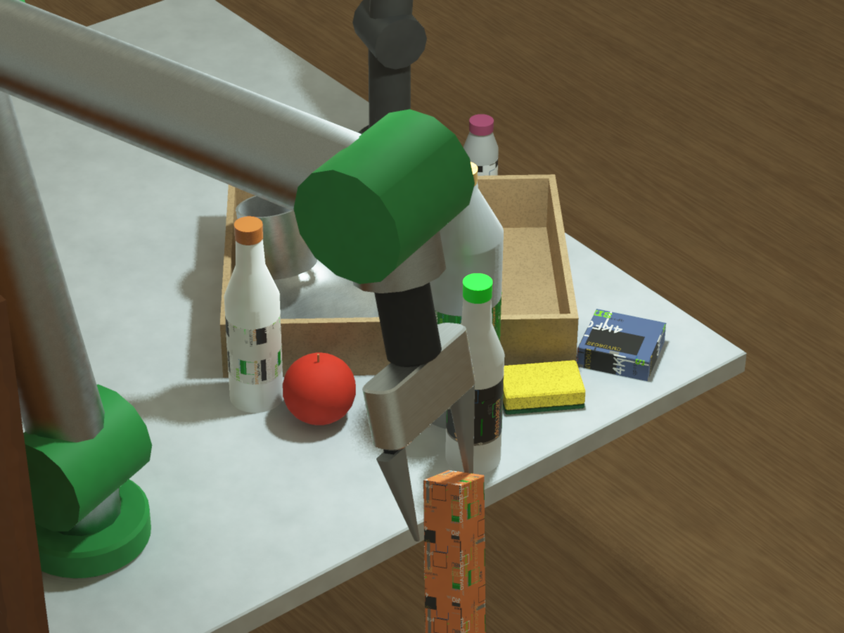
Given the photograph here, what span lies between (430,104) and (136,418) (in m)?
2.198

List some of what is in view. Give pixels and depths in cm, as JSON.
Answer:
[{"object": "box", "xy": [621, 344], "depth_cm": 248.2}, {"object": "sponge", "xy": [543, 387], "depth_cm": 242.1}]

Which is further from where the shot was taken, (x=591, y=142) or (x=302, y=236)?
(x=591, y=142)

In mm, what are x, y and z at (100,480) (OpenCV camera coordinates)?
(-317, 161, 2154)

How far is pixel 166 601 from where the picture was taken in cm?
217.9

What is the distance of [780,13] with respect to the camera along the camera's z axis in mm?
4626

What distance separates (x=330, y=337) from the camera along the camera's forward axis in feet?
8.028

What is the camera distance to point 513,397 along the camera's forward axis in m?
2.410

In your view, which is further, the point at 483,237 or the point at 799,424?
the point at 799,424

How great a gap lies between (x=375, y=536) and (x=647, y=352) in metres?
0.414

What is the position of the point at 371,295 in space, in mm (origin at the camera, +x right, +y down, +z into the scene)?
(-59, -25, 2585)

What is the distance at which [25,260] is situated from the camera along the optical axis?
204.9 centimetres

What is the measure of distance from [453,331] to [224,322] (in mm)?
588

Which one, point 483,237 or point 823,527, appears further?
point 823,527

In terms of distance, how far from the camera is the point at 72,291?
2.609m

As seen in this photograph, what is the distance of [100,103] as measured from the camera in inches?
73.45

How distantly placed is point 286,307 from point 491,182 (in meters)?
0.308

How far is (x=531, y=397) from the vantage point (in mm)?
2413
